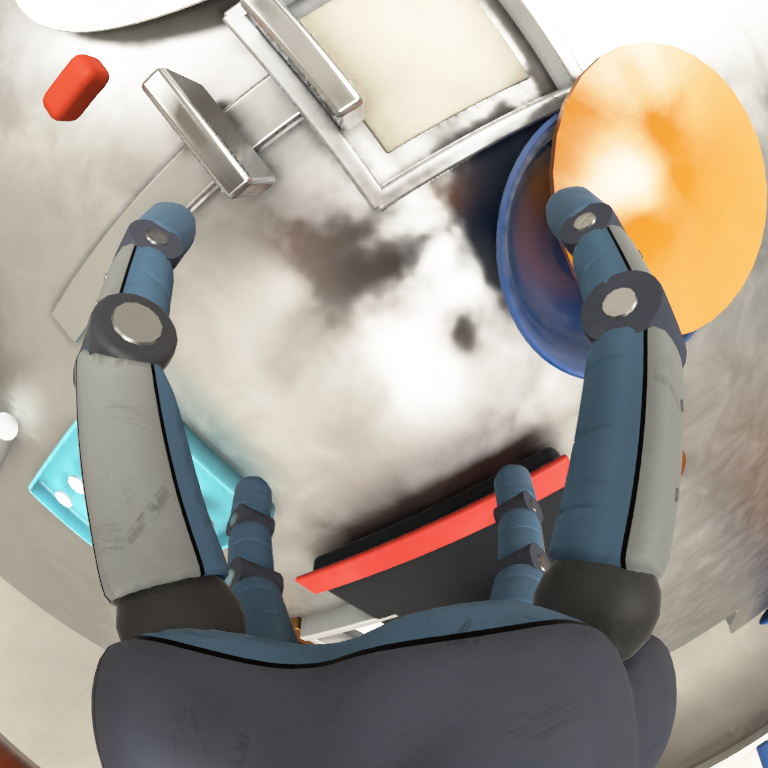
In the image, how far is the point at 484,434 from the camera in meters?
0.262

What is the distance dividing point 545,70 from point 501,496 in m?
0.220

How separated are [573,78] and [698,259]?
11.0 centimetres

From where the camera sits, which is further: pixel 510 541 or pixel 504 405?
pixel 504 405

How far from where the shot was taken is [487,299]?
21.3 centimetres

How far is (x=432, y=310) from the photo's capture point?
0.216 m

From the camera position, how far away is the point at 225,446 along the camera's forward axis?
259mm

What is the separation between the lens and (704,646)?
4.059ft

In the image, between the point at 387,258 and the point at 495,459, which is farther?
the point at 495,459

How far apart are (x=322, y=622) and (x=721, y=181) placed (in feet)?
1.633

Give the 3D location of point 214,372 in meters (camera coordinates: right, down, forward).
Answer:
(-0.107, -0.007, 0.230)

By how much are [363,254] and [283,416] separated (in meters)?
0.117

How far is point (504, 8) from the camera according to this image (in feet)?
0.421

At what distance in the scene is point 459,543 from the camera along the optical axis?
277 millimetres

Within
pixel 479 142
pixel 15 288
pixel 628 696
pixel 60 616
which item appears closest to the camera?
pixel 628 696

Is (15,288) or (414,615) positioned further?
(15,288)

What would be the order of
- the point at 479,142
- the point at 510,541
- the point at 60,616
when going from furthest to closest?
the point at 60,616 > the point at 479,142 > the point at 510,541

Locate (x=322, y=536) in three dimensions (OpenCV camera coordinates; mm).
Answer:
(-52, 130, 311)

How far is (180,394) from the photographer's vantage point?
237 mm

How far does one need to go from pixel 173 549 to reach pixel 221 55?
22.1 cm

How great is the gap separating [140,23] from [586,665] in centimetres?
28.6

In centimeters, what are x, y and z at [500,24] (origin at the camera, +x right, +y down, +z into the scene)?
(6.1, -18.7, 13.4)

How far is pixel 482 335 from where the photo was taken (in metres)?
0.225
